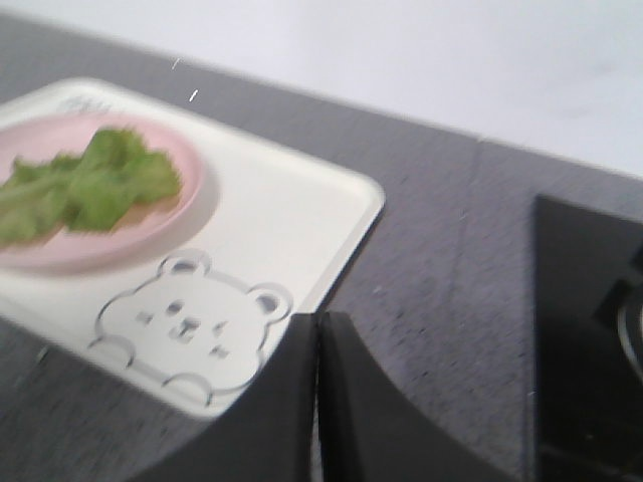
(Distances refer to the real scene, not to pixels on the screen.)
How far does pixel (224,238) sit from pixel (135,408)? I'd say 150 mm.
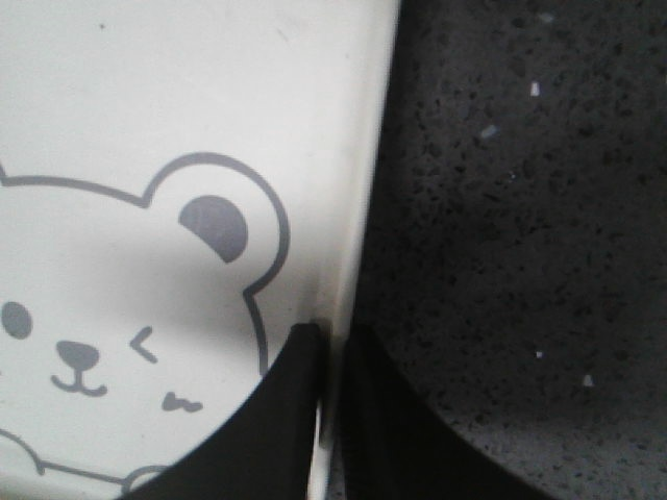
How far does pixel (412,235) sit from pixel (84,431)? I'd say 109 mm.
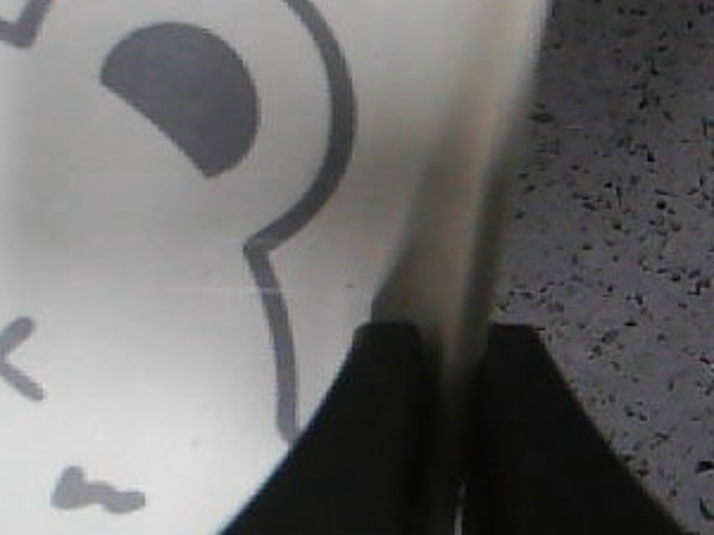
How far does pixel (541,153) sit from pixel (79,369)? I'd say 134 mm.
